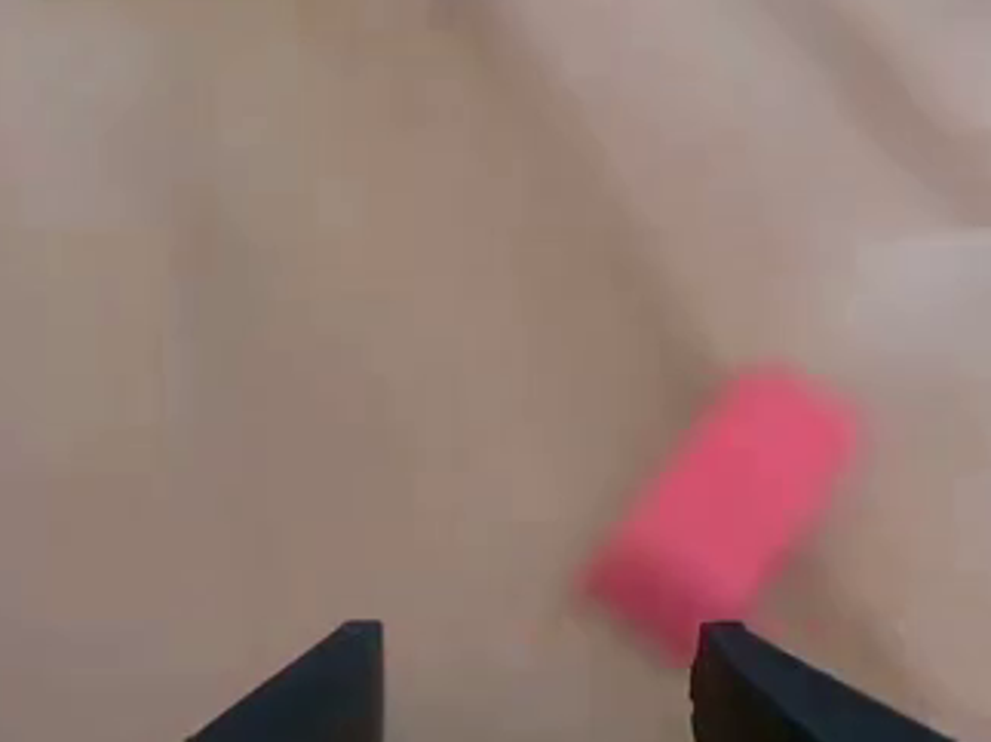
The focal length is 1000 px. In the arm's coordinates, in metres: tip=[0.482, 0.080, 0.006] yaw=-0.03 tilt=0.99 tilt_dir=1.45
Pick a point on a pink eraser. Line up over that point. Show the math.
Pink eraser: at (722, 507)
Spot straight below the gripper: (524, 719)
Offset right in the picture ≈ 0.028 m
Offset up in the picture ≈ 0.031 m
Picture right, in the arm's axes = (cos(yaw), sin(yaw)) = (cos(-0.03), sin(-0.03)) = (1.000, -0.030)
Picture up, in the arm's axes = (-sin(yaw), cos(yaw)) = (0.030, 1.000)
Move = offset right × picture right + offset up × picture up = 0.028 × (1.000, -0.030) + 0.031 × (0.030, 1.000) = (0.029, 0.030) m
Goal = tip + move = (0.482, 0.080) + (0.029, 0.030) = (0.511, 0.110) m
Distance to move = √(0.029² + 0.030²) = 0.042 m
Lined up to begin with (within 0.02 m)? 0.042 ≥ 0.02, so no
